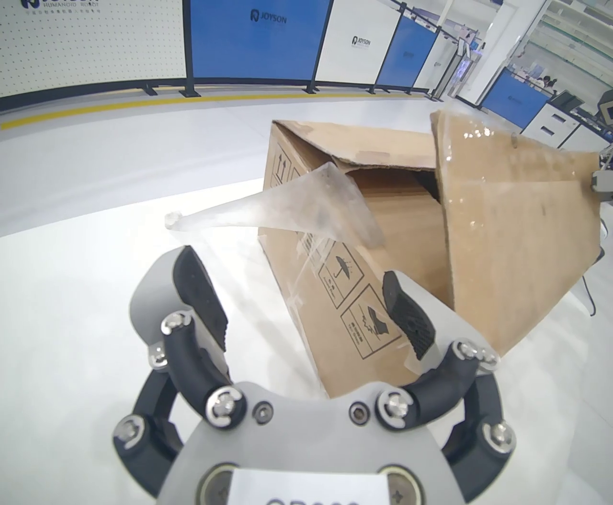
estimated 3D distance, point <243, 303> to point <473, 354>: 0.229 m
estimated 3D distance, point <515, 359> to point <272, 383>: 0.338 m
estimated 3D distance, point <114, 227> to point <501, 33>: 7.056 m
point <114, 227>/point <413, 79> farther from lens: Point <413, 79>
